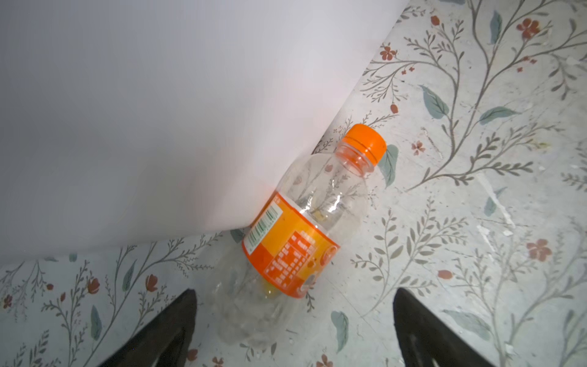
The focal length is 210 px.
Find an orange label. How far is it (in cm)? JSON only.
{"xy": [288, 249], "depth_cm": 12.2}
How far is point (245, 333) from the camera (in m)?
0.18
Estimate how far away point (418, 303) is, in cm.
8.2
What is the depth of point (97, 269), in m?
0.22
